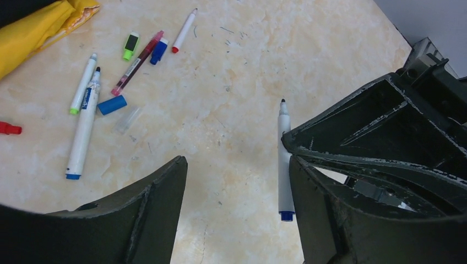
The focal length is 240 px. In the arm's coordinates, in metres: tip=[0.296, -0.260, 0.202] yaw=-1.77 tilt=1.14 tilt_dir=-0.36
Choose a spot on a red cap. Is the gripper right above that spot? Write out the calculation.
Red cap: at (9, 129)
Spot straight below the gripper: (191, 178)
Error right in the image ~ -0.198 m
Error up in the image ~ 0.046 m
Image right, in the arm's axes = (cos(yaw), sin(yaw)) = (cos(-1.77), sin(-1.77)) = (-0.198, -0.980)
Image up, in the arm's axes = (-sin(yaw), cos(yaw)) = (0.980, -0.198)
Move = error right * image right + error up * image up = -0.198 * (-0.198, -0.980) + 0.046 * (0.980, -0.198) = (0.084, 0.185) m
Target = tip + move = (0.296, -0.260) + (0.084, 0.185) = (0.380, -0.075) m
Length of the move = sqrt(0.084**2 + 0.185**2) = 0.203 m
Lined up (within 0.02 m)? 0.203 >= 0.02, so no
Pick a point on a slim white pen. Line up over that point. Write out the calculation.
Slim white pen: at (75, 166)
Spot straight below the gripper: (191, 178)
Error right in the image ~ -0.132 m
Error up in the image ~ 0.009 m
Image right, in the arm's axes = (cos(yaw), sin(yaw)) = (cos(-1.77), sin(-1.77)) = (-0.198, -0.980)
Image up, in the arm's axes = (-sin(yaw), cos(yaw)) = (0.980, -0.198)
Move = error right * image right + error up * image up = -0.132 * (-0.198, -0.980) + 0.009 * (0.980, -0.198) = (0.035, 0.128) m
Target = tip + move = (0.296, -0.260) + (0.035, 0.128) = (0.331, -0.132) m
Length of the move = sqrt(0.035**2 + 0.128**2) = 0.133 m
Already lined up (within 0.02 m)? 0.133 >= 0.02, so no
